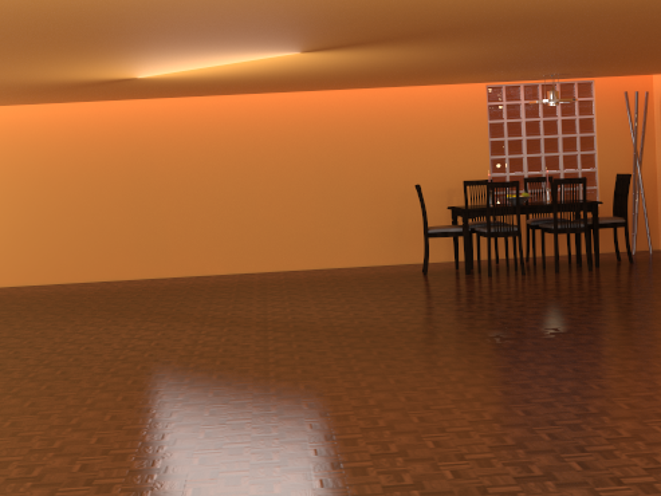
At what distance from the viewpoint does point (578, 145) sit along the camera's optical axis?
38.5 ft

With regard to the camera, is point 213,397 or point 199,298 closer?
point 213,397

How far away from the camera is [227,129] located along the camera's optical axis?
37.8ft

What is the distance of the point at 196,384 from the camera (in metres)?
5.76

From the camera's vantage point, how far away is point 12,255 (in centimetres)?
1147

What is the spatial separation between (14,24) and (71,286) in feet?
20.4

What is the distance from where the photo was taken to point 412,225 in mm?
11673

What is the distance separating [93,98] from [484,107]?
12.4 feet

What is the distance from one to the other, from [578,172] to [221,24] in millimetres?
6806

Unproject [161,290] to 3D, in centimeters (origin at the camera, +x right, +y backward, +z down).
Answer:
(-147, -1041, 37)

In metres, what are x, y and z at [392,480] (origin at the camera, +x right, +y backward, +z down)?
(0.20, -3.85, 0.75)

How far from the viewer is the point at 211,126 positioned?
453 inches

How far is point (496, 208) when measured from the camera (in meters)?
10.1

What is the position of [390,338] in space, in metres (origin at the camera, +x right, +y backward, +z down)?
(0.35, -6.89, 0.52)

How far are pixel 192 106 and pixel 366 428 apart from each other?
7312 millimetres

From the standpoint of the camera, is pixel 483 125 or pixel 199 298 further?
pixel 483 125

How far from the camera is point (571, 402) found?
4.88 m

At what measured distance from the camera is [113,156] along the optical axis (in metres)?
11.5

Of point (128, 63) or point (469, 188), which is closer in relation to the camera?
point (128, 63)

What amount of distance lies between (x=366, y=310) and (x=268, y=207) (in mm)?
3535

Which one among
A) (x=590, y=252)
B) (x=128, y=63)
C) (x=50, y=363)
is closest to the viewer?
(x=50, y=363)

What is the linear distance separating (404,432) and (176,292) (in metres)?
5.82

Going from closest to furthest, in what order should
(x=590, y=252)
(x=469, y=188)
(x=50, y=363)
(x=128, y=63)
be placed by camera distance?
(x=50, y=363) → (x=128, y=63) → (x=590, y=252) → (x=469, y=188)
